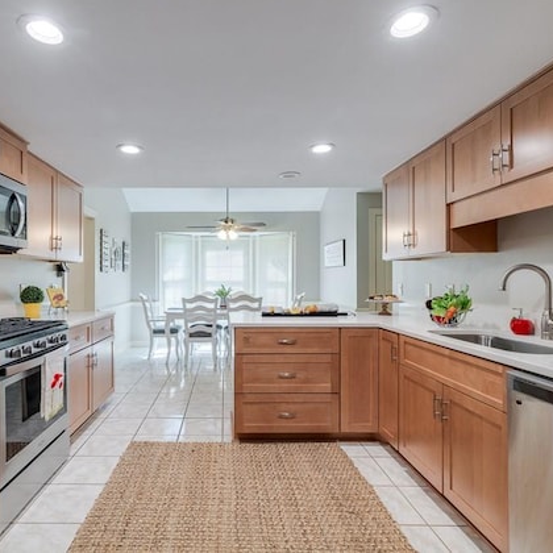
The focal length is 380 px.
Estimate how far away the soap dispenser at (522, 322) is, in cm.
212.5
